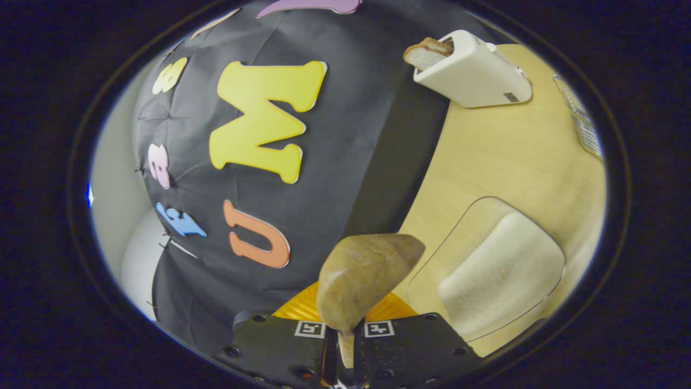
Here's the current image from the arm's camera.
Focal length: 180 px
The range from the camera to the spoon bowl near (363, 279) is 62 millimetres.
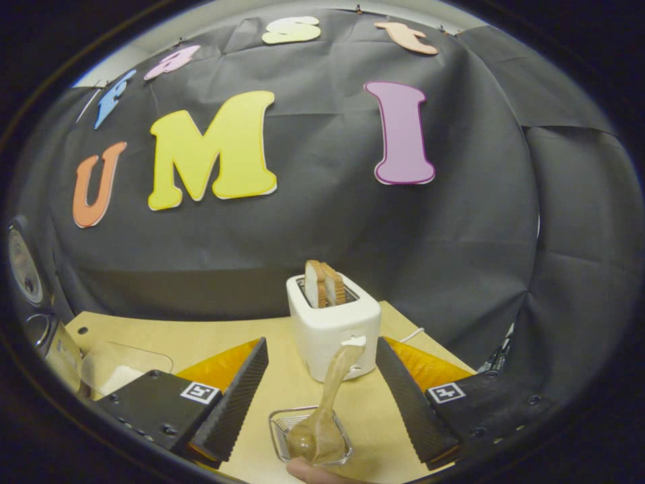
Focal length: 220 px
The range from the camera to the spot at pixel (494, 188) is 452 millimetres.
